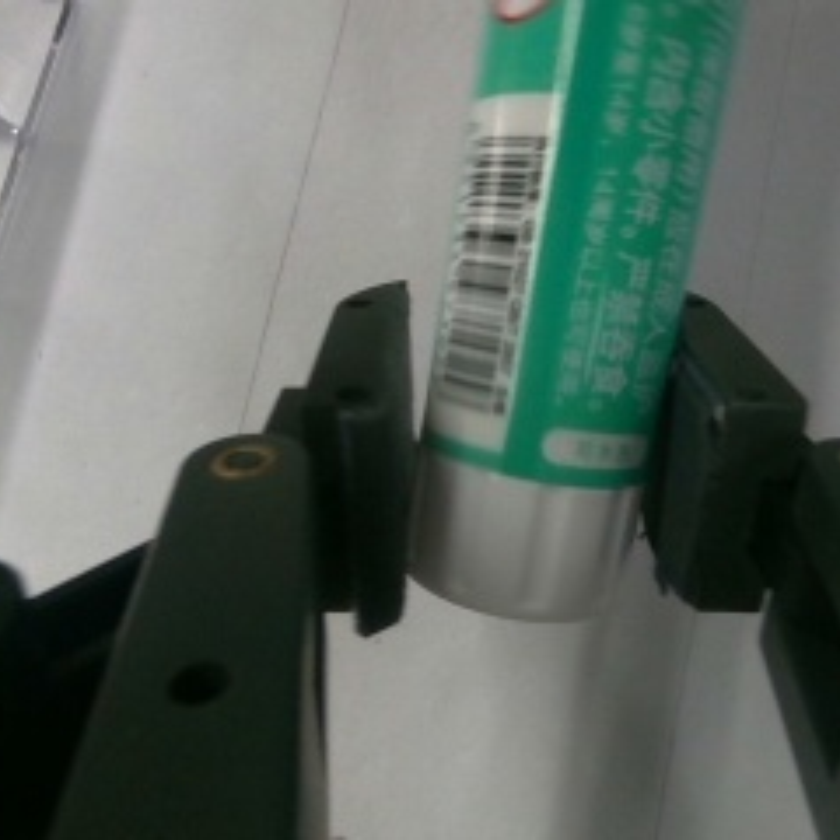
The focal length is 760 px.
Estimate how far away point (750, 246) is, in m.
0.127
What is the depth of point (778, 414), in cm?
7.2
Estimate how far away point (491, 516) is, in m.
0.079
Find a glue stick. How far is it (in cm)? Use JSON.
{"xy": [603, 82], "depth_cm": 7.0}
